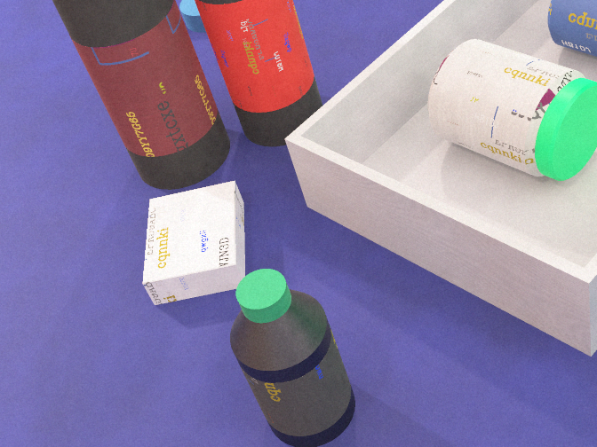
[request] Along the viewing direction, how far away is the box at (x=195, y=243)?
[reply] Approximately 0.718m.
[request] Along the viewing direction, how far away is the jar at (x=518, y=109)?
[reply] Approximately 0.664m.
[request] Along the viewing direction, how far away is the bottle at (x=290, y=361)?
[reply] Approximately 0.539m.
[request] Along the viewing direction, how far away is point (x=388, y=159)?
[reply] Approximately 0.768m.
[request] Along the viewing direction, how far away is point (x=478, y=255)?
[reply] Approximately 0.615m.
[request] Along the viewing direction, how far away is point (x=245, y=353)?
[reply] Approximately 0.546m.
